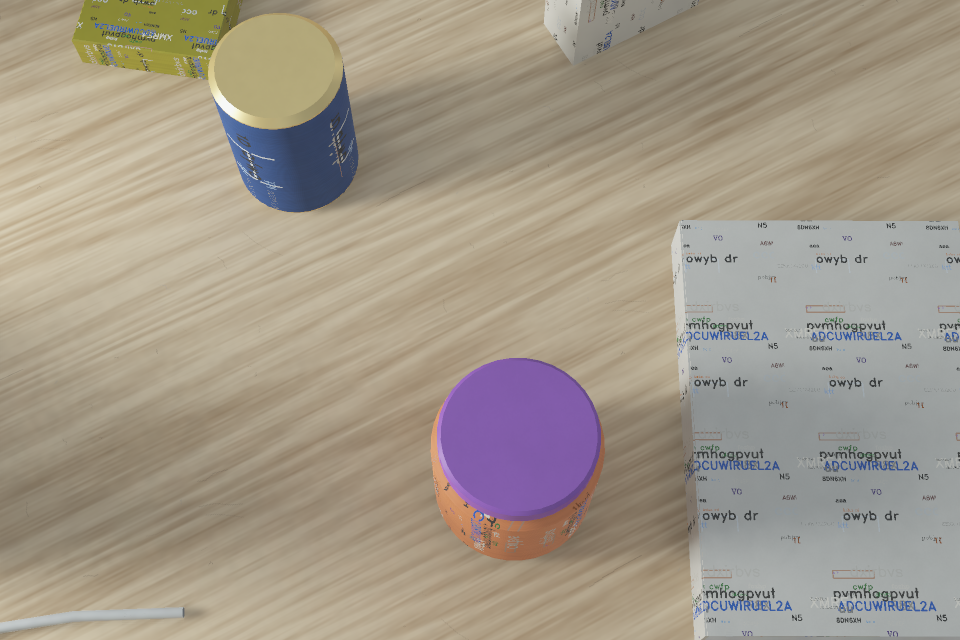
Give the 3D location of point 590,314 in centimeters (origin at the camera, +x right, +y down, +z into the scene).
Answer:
(6.6, -0.3, 76.8)

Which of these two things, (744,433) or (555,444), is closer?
(555,444)

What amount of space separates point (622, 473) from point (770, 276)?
0.465ft

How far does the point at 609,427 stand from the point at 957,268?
0.724 feet

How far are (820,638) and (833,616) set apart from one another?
0.03 meters

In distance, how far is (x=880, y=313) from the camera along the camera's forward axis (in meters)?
0.73

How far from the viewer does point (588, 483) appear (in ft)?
2.11

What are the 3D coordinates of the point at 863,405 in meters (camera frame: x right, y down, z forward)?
(0.212, 0.047, 0.711)

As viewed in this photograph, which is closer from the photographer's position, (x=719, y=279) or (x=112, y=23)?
(x=719, y=279)

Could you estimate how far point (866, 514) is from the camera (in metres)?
0.69

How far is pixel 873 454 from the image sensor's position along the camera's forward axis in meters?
0.70

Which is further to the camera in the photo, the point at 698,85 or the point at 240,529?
the point at 698,85

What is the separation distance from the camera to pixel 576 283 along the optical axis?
77.5 centimetres

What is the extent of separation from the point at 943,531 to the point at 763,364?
0.13 m

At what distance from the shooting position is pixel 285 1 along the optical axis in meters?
0.85

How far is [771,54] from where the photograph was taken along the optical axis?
83.5 centimetres

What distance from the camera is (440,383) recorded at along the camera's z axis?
2.464 ft
